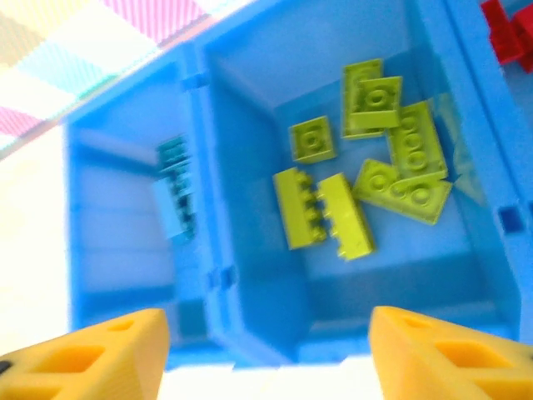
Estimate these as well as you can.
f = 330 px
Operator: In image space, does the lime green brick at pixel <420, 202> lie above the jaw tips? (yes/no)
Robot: Yes.
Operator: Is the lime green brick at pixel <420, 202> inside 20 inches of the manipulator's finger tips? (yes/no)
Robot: yes
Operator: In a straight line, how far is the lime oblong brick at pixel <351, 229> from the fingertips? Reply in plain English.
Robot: 6.3 inches from the fingertips.
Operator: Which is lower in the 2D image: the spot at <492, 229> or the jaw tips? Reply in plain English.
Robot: In the 2D image, the jaw tips appear lower than the spot at <492, 229>.
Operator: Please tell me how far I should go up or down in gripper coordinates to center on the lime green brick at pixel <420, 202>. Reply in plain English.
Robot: Move the gripper 1.3 inches down.
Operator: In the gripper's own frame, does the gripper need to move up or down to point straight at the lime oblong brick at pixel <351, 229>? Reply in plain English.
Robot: The gripper should go down.
